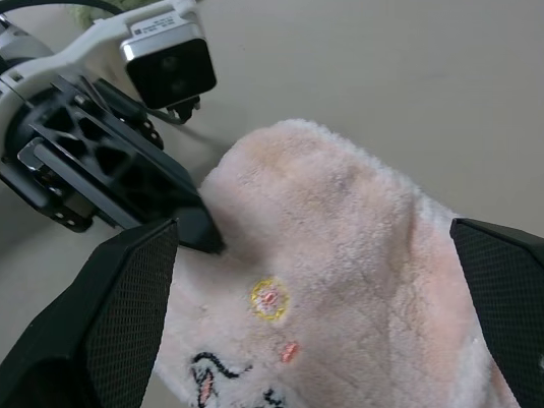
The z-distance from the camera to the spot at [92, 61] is 181 mm.
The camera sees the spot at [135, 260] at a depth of 75 mm.
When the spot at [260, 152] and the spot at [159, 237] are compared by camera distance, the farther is the spot at [260, 152].
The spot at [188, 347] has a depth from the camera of 174 mm.
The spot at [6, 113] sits 160 mm from the camera.
